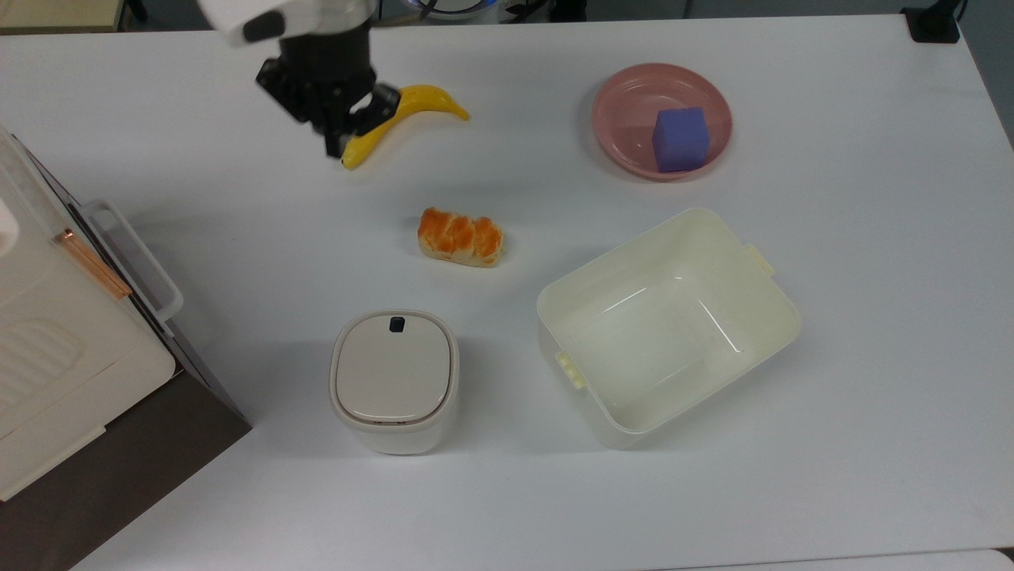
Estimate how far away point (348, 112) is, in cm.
66.3
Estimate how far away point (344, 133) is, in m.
0.67
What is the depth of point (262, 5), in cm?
48.8
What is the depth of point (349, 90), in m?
0.61
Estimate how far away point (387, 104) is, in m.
0.62
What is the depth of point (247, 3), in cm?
48.8
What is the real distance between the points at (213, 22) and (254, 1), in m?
0.03
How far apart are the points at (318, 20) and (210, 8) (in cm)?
7.3
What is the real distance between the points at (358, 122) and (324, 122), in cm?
3.5
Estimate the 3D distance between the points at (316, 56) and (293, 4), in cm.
6.0
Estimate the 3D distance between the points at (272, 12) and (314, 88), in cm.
12.1
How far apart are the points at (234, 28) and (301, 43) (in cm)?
6.2
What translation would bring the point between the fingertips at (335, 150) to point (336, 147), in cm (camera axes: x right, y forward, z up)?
0.6, -2.1, -0.2
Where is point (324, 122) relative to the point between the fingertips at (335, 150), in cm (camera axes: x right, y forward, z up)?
0.2, -5.0, 1.6
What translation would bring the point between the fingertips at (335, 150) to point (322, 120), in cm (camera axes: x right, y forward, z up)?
0.1, -5.3, 1.8
